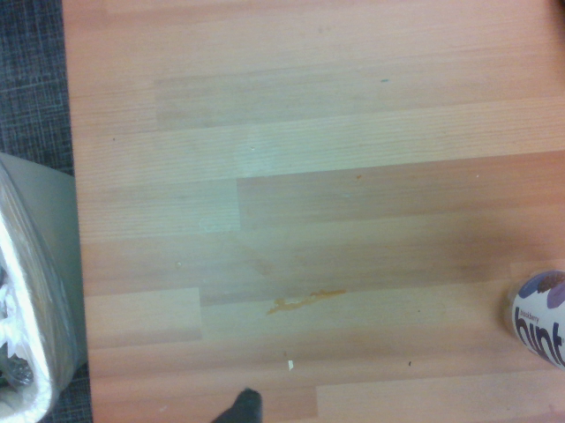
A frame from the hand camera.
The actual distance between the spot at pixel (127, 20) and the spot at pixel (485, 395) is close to 42.8 centimeters.
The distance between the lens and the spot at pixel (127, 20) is 45.5 centimeters.
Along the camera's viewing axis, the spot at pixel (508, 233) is 44.0 centimeters out.
